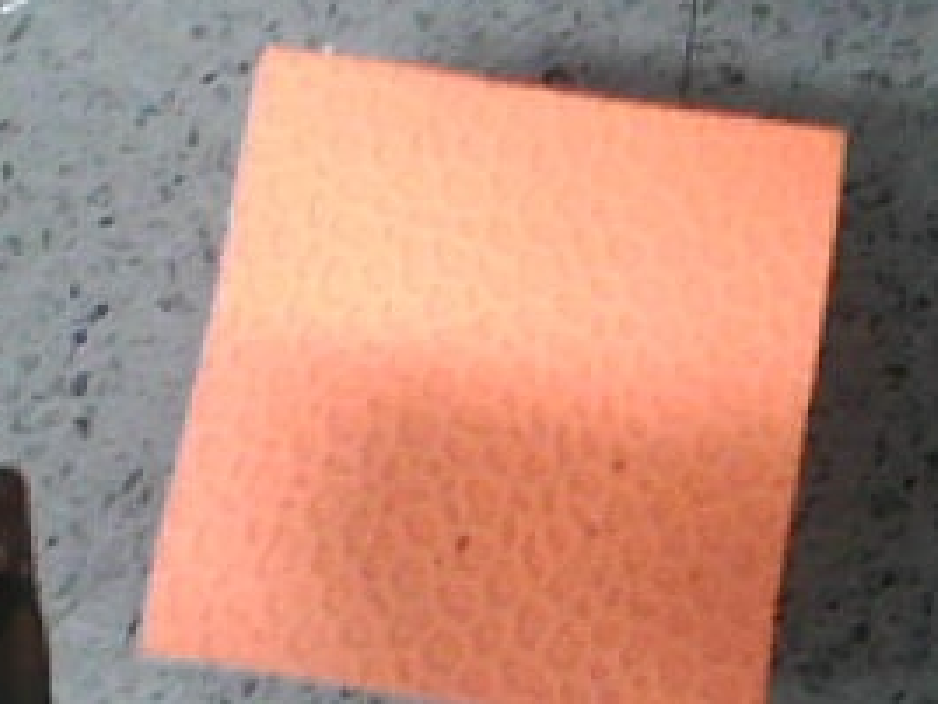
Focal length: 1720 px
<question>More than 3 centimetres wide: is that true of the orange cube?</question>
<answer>Yep.</answer>
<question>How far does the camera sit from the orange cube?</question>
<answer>Approximately 16.8 centimetres.</answer>
